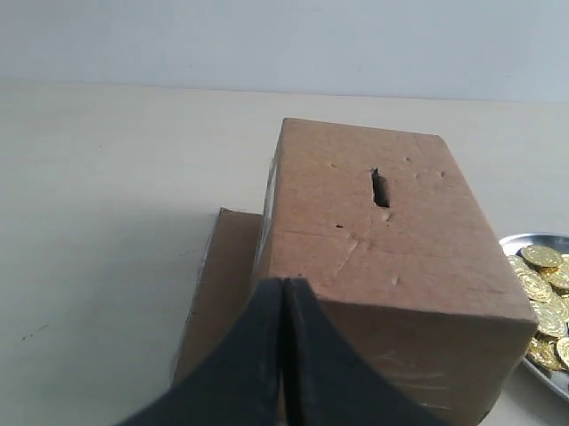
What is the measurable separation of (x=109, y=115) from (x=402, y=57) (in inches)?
17.24

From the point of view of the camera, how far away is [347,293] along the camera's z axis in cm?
21.5

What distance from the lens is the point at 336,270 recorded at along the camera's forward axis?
22.6cm

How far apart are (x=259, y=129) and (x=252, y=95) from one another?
0.372ft

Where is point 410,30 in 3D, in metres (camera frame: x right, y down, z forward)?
(0.187, -0.272, 0.646)

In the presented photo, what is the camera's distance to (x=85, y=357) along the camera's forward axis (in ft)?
0.968

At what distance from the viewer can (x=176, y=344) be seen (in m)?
0.309

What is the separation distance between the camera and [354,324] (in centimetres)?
21.8

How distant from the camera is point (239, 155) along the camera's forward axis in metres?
0.520

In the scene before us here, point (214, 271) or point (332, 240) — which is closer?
point (332, 240)

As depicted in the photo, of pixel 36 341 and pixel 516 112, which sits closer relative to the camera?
pixel 36 341

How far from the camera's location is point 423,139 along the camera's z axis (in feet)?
1.165

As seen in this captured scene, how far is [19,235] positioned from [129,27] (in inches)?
14.01

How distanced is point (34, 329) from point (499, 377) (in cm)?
29.5

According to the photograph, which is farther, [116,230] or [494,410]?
[116,230]

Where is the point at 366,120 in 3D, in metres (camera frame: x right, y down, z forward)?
(0.119, -0.134, 0.631)

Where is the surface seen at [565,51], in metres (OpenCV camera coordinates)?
(0.446, -0.257, 0.694)

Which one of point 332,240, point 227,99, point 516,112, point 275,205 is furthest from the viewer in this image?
point 516,112

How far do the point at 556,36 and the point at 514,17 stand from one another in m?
0.086

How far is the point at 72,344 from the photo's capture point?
302 millimetres

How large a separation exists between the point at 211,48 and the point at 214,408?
63.7cm

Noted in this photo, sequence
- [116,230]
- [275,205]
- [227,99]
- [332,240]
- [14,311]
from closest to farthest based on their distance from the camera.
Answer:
[332,240], [275,205], [14,311], [116,230], [227,99]

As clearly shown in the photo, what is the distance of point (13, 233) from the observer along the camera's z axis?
1.252ft
